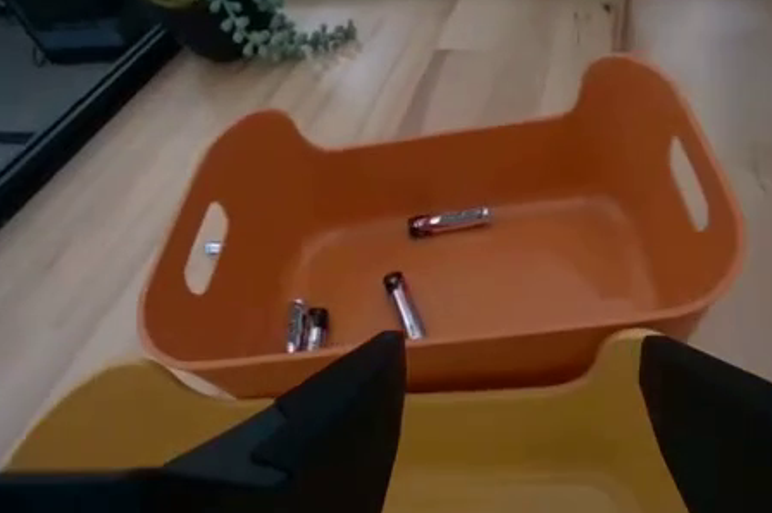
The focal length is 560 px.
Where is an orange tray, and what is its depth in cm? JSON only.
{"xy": [519, 271], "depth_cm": 27.4}
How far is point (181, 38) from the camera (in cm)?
45.3
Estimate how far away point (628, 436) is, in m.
0.182
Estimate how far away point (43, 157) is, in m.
0.397
